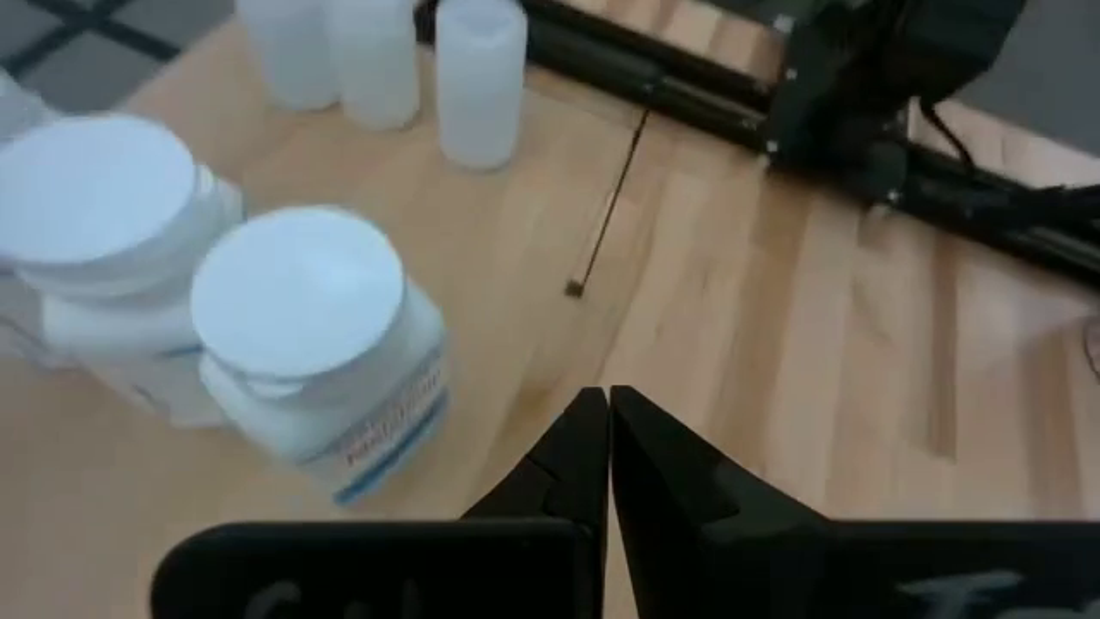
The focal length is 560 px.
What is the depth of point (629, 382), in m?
0.366
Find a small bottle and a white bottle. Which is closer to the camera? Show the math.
Small bottle: pixel (478, 24), depth ≈ 19.8 cm
White bottle: pixel (318, 325), depth ≈ 10.7 cm
Depths: 10.7 < 19.8
Answer: white bottle
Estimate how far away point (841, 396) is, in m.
0.386
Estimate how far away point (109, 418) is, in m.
0.167
